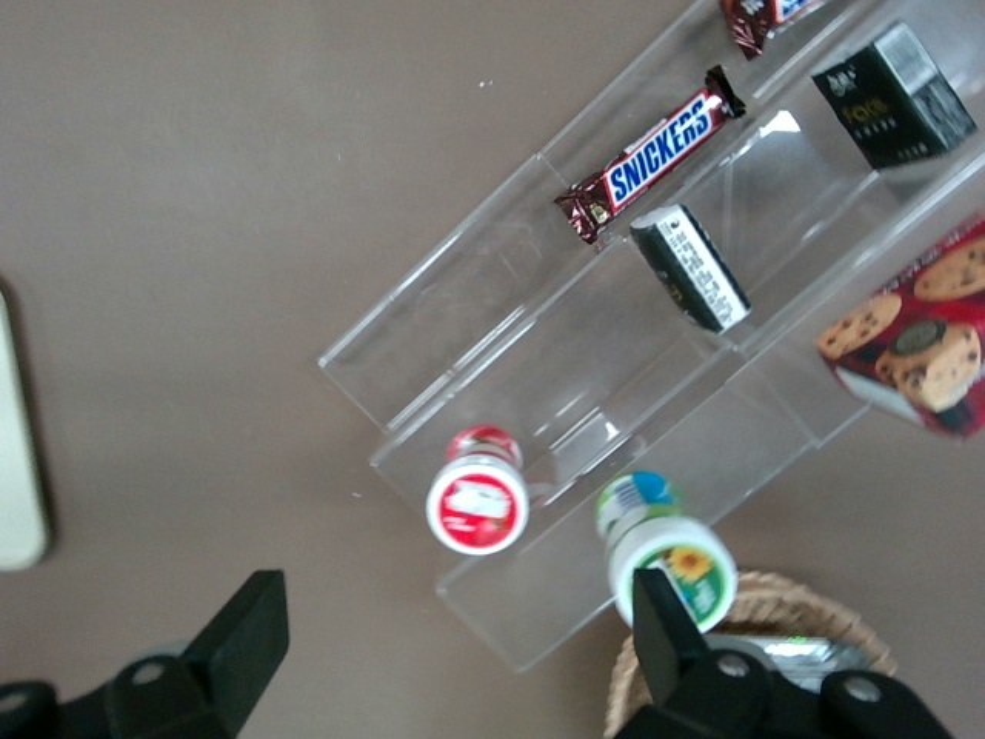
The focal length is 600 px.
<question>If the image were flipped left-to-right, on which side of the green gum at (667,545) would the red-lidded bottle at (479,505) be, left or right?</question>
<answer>Right.</answer>
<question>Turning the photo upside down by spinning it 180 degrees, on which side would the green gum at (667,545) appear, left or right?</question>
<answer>Left.</answer>
